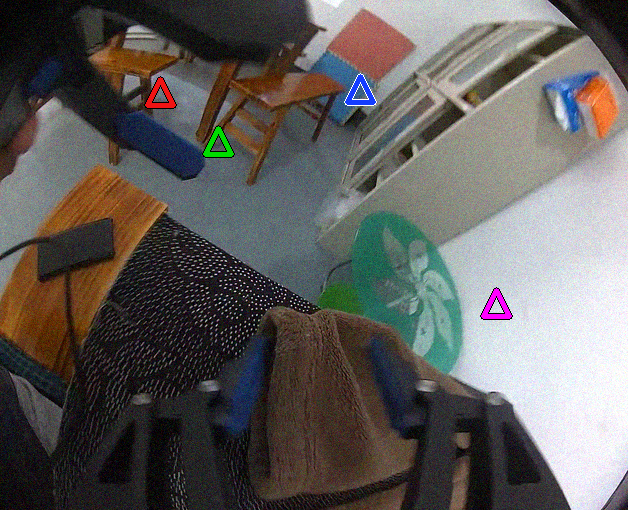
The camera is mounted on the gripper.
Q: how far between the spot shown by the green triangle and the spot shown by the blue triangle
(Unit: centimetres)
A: 150.0
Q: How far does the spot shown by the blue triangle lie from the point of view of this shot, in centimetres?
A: 179.7
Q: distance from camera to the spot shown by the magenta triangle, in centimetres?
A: 66.3
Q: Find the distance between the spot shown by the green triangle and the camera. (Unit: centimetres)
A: 121.8
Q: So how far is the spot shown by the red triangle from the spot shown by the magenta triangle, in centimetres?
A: 234.3
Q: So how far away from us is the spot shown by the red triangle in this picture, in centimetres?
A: 114.7
